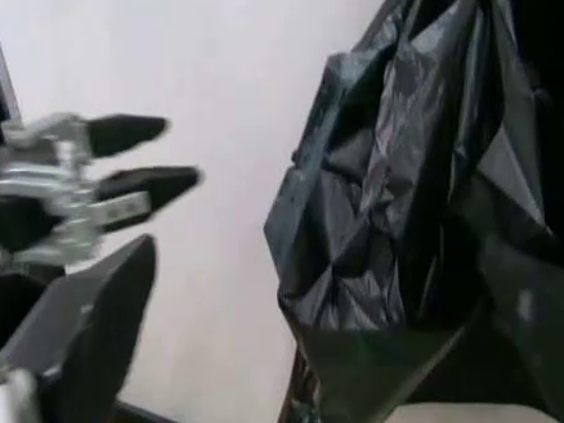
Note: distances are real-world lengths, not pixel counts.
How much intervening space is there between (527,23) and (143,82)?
450 millimetres

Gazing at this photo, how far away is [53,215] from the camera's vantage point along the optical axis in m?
0.242

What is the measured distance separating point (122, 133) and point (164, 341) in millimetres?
439

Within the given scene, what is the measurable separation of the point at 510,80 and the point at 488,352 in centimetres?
21.8

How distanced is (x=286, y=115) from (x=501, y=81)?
25.5cm

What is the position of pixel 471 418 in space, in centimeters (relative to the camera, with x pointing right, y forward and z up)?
(20.6, 44.8, -16.9)

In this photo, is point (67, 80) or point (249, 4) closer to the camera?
point (249, 4)

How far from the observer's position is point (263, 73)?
47.4 centimetres

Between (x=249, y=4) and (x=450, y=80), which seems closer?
(x=450, y=80)

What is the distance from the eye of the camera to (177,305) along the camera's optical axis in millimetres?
659

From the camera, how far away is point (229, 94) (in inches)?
19.81

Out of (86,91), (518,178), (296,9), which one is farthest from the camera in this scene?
(86,91)

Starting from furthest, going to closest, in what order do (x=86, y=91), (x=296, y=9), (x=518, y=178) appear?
(x=86, y=91)
(x=296, y=9)
(x=518, y=178)

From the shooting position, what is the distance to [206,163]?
550 mm

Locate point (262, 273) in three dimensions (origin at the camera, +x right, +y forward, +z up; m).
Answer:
(-0.027, 0.549, -0.061)

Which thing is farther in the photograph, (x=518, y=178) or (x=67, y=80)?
(x=67, y=80)

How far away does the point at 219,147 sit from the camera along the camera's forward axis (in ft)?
1.743

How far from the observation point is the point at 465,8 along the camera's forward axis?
258mm

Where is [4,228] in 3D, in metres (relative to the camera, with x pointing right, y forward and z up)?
(-0.160, 0.236, -0.007)

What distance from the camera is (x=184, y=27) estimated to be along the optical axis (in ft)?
1.684

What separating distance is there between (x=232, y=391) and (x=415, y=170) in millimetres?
505

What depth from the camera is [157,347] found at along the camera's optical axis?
722 mm

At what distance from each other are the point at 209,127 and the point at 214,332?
24.0 centimetres
